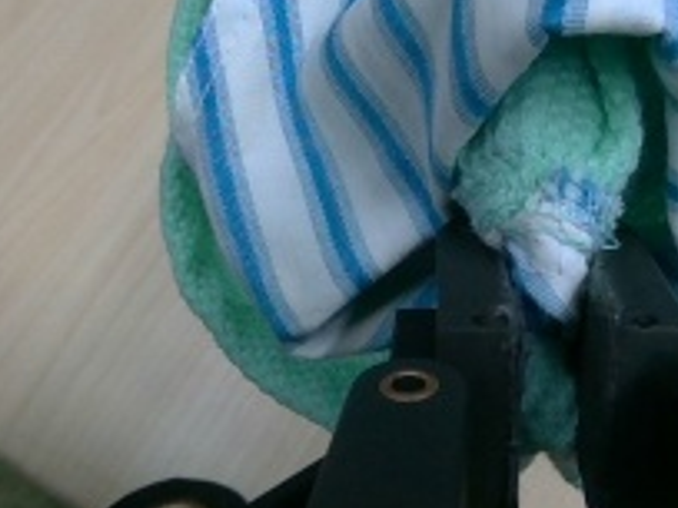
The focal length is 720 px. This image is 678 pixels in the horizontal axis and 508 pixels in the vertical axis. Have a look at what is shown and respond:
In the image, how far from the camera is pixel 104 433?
0.30 m

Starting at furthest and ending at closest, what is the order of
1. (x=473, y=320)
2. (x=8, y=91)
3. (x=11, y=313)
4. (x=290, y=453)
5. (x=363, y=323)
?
(x=8, y=91) → (x=11, y=313) → (x=290, y=453) → (x=363, y=323) → (x=473, y=320)

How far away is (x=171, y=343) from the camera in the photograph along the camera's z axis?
303mm

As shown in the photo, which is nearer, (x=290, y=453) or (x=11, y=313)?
(x=290, y=453)

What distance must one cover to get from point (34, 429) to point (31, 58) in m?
0.17

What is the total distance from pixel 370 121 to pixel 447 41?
1.7cm

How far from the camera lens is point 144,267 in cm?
31.5

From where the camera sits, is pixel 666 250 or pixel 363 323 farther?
pixel 363 323

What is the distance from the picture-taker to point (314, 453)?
281mm

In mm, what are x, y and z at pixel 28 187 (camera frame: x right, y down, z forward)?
(-130, -29, 337)

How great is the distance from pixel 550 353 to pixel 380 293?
2.9 centimetres

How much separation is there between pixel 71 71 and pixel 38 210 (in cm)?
6.8

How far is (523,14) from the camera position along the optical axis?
0.234ft

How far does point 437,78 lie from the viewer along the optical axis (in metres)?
0.09

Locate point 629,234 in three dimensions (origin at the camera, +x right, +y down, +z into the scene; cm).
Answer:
(3.9, -0.3, 9.3)

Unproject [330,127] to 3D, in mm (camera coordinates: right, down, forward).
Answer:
(-1, -17, 98)

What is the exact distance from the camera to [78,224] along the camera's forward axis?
0.33m

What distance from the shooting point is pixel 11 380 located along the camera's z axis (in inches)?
12.22

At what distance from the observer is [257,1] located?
0.10 m

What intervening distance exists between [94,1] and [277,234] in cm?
30.6

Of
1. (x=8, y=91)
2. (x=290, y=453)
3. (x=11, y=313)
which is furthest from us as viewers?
(x=8, y=91)

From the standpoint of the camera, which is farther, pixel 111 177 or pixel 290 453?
pixel 111 177

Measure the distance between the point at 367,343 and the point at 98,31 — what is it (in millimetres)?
296
